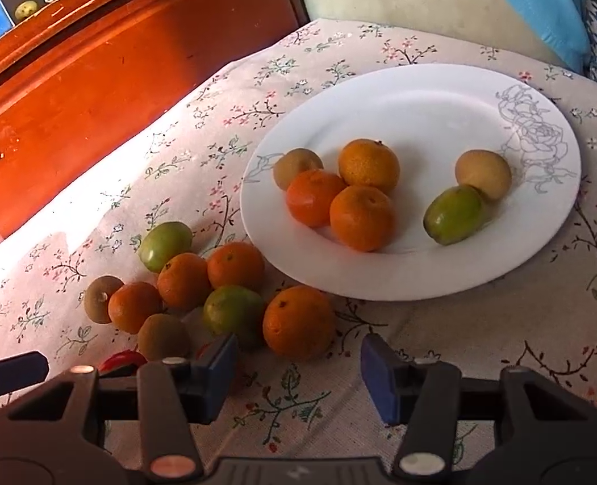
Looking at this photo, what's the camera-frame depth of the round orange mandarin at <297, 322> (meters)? 0.172 m
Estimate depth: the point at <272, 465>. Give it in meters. 0.056 m
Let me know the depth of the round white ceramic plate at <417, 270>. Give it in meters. 0.185 m
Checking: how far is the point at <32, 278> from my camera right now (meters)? 0.300 m
